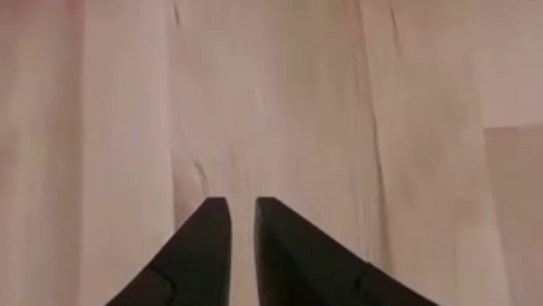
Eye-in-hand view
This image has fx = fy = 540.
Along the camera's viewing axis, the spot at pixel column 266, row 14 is 10.0 inches out.
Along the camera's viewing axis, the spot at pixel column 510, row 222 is 9.6 inches out.
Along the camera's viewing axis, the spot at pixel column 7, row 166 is 9.1 inches out.
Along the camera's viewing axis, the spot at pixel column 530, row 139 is 9.9 inches out.
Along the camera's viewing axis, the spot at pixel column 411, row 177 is 9.7 inches out.
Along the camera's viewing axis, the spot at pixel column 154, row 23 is 9.8 inches out.
